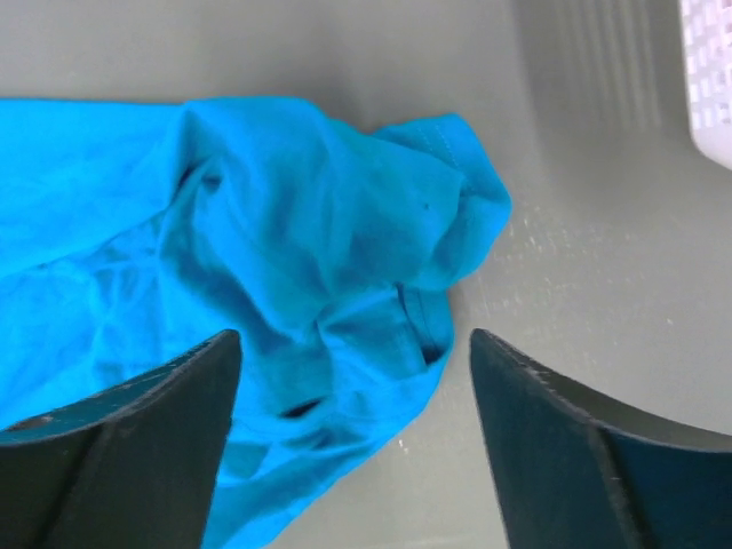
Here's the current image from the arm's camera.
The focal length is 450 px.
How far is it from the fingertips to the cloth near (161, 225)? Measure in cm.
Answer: My estimate: 11.4 cm.
